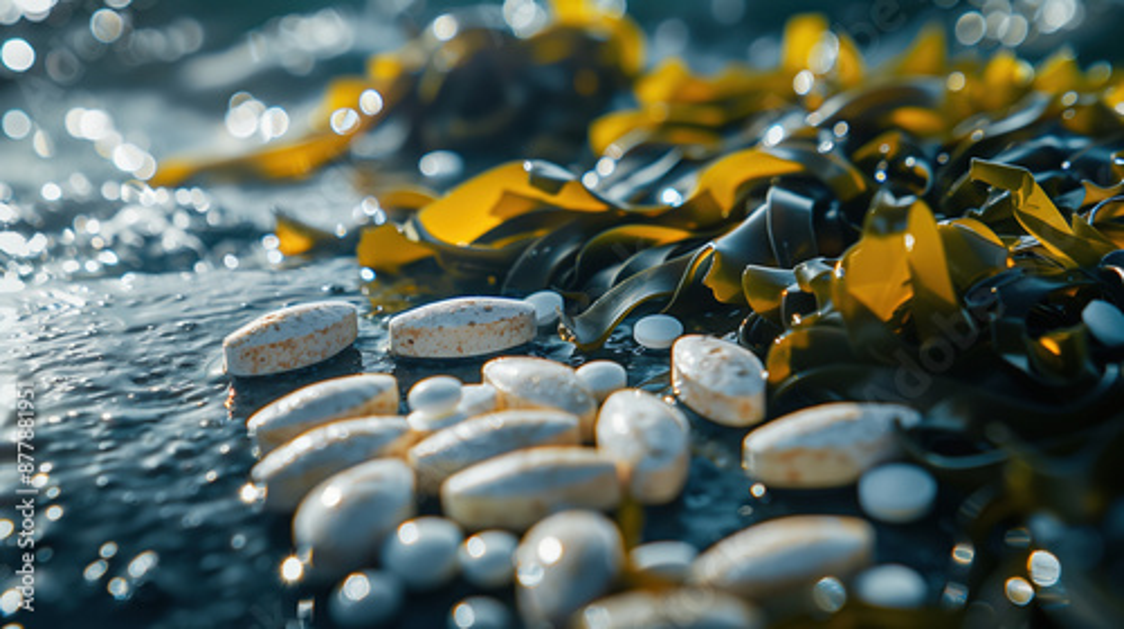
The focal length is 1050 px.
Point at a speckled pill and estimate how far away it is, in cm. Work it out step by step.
Pixel: (322, 407)
Edges: (250, 430), (396, 385)
Apparent size = √((396 − 250)² + (430 − 385)²) = 153 px
Physical size ≈ 1.8 cm
Depth = focal length × physical size ÷ apparent size = 1050 × 1.8 ÷ 153 = 12.4 cm
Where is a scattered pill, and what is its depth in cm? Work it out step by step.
Pixel: (464, 326)
Edges: (392, 335), (533, 320)
Apparent size = √((533 − 392)² + (335 − 320)²) = 142 px
Physical size ≈ 2.0 cm
Depth = focal length × physical size ÷ apparent size = 1050 × 2.0 ÷ 142 = 14.8 cm
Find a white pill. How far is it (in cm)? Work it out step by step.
Pixel: (785, 555)
Edges: (691, 573), (873, 538)
Apparent size = √((873 − 691)² + (573 − 538)²) = 185 px
Physical size ≈ 1.7 cm
Depth = focal length × physical size ÷ apparent size = 1050 × 1.7 ÷ 185 = 9.6 cm
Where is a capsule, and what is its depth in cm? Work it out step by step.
Pixel: (529, 486)
Edges: (441, 502), (614, 472)
Apparent size = √((614 − 441)² + (502 − 472)²) = 176 px
Physical size ≈ 1.7 cm
Depth = focal length × physical size ÷ apparent size = 1050 × 1.7 ÷ 176 = 10.1 cm
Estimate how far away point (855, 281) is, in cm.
12.5
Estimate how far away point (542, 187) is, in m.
0.182
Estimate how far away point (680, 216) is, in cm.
18.0
